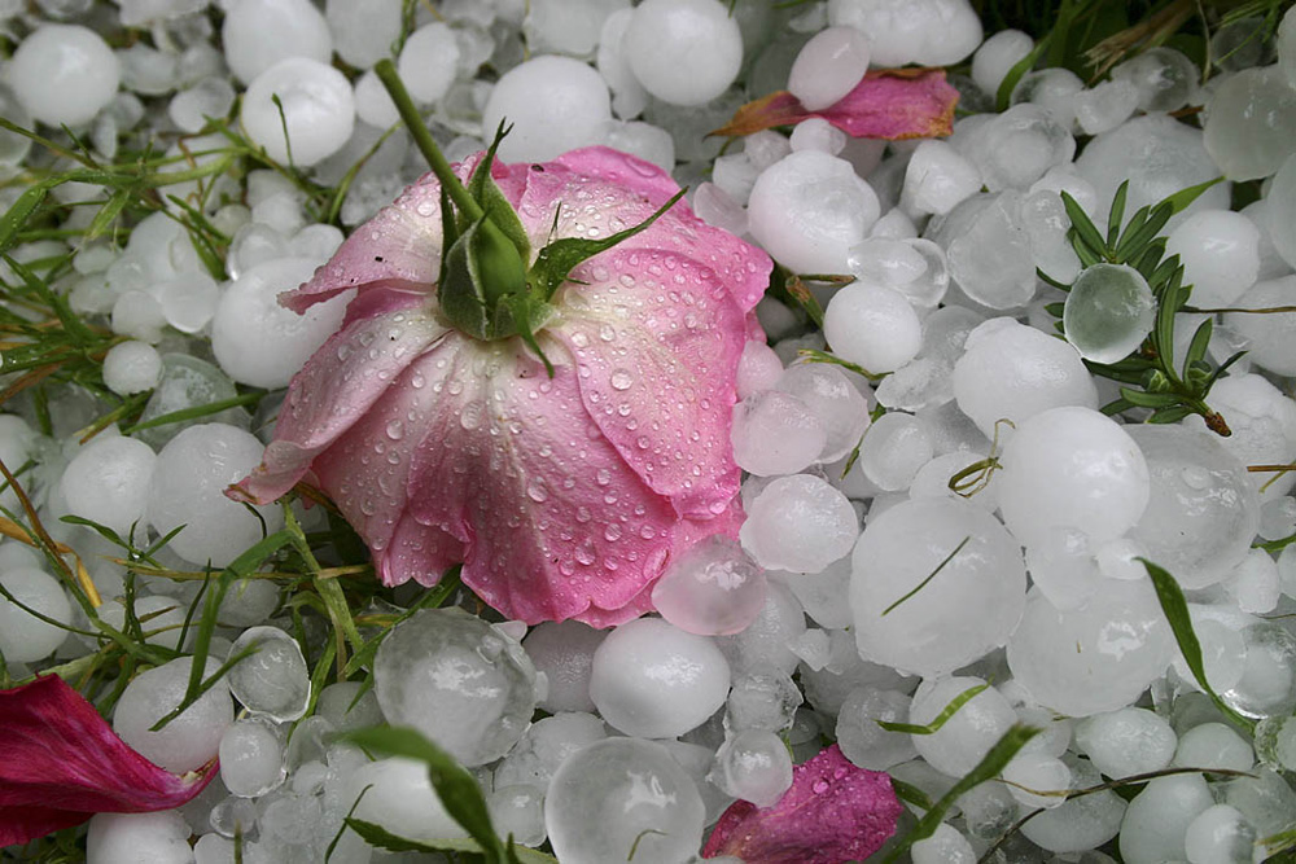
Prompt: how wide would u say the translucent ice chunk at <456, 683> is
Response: 2.4 cm wide.

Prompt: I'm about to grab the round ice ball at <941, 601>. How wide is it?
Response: 2.7 cm wide.

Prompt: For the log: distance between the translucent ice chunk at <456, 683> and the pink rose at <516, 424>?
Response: Estimated: 3.9 cm.

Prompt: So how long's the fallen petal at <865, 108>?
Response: I'd say 4.4 cm.

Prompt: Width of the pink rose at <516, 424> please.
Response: 8.5 cm

